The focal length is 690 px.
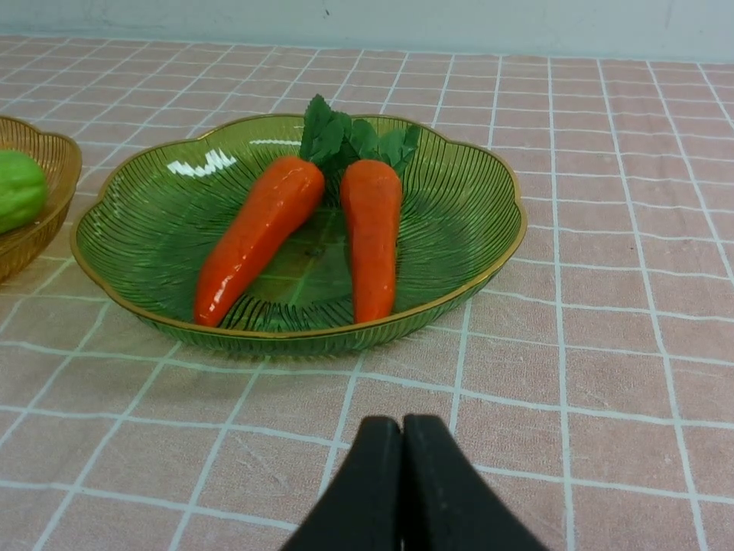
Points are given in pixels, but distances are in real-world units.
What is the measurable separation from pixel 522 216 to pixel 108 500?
0.246 metres

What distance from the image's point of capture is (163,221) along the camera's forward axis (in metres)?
0.440

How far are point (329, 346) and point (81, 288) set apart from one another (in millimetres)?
168

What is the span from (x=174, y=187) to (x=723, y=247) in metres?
0.343

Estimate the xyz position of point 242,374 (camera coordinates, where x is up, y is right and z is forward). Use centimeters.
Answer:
(-4.8, -6.0, 33.4)

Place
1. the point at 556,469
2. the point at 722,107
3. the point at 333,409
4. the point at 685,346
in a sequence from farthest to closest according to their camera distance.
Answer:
the point at 722,107 → the point at 685,346 → the point at 333,409 → the point at 556,469

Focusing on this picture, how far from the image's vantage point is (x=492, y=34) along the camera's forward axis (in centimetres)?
72.7

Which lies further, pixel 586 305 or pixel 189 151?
pixel 189 151

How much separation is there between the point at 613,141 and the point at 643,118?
5.9 cm

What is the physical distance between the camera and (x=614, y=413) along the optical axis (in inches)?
12.18

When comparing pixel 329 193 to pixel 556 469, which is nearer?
pixel 556 469

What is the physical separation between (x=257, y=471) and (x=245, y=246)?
5.53 inches

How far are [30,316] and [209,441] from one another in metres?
0.146

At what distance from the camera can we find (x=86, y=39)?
79.2cm

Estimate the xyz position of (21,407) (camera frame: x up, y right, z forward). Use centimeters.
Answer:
(-6.1, -16.0, 32.4)

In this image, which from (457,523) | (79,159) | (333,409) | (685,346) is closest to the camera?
(457,523)

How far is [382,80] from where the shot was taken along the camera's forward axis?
2.237 feet

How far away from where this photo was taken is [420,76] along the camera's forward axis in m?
0.688

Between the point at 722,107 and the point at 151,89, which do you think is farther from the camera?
the point at 151,89

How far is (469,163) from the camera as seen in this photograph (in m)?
0.459

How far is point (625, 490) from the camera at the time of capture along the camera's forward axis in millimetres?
276

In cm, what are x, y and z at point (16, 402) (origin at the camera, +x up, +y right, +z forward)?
(-5.9, -16.3, 32.6)

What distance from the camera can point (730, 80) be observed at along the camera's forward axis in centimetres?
64.7
